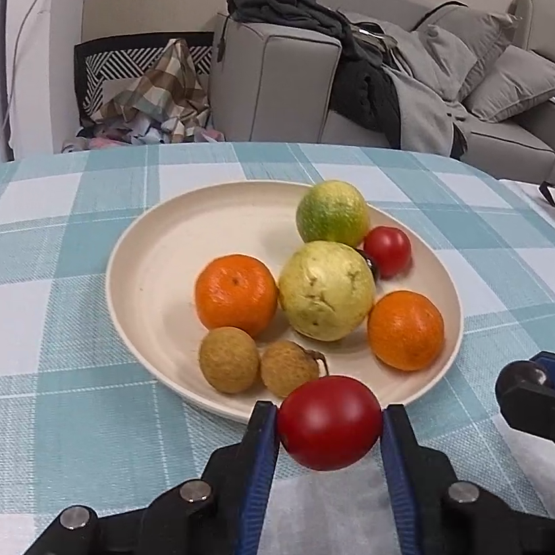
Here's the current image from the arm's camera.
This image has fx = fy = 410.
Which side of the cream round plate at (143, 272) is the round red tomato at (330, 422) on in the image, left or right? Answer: right
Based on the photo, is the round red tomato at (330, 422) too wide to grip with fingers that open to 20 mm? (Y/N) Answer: Y
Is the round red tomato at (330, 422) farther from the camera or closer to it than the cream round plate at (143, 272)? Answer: closer
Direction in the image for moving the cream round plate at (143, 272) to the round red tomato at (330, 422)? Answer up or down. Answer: down
